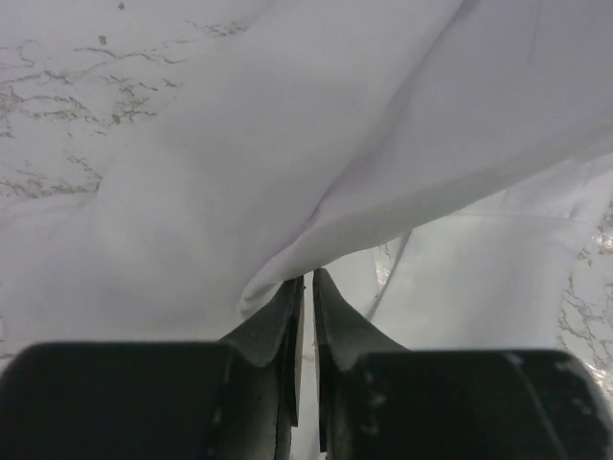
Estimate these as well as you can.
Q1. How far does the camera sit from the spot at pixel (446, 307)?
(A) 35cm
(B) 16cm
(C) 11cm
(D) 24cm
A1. (D) 24cm

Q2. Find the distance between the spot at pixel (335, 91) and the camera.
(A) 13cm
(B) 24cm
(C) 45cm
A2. (B) 24cm

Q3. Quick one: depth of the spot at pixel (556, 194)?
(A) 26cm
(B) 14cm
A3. (A) 26cm

